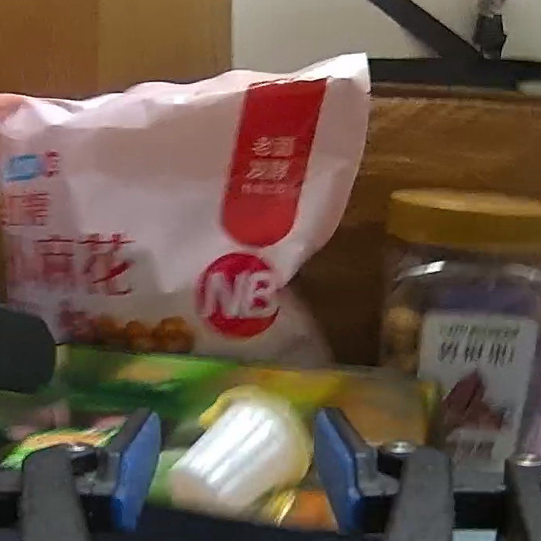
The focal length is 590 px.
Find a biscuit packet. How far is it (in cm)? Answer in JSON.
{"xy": [160, 211], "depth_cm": 29.9}
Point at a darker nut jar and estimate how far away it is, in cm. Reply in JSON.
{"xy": [471, 283], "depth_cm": 25.6}
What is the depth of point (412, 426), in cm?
23.8
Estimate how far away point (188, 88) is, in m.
0.308
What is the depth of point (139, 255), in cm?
29.7
